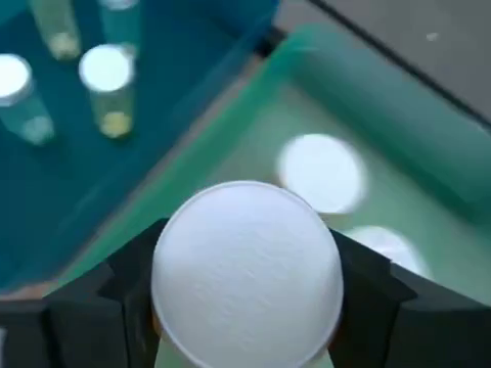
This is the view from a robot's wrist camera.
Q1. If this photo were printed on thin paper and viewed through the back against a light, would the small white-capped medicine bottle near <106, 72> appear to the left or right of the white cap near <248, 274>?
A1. right

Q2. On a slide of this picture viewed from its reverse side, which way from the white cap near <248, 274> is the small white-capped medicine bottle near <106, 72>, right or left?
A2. right

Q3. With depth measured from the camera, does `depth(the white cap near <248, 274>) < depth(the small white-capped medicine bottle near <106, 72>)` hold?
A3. yes

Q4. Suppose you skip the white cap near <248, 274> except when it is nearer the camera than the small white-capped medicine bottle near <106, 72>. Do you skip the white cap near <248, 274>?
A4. no

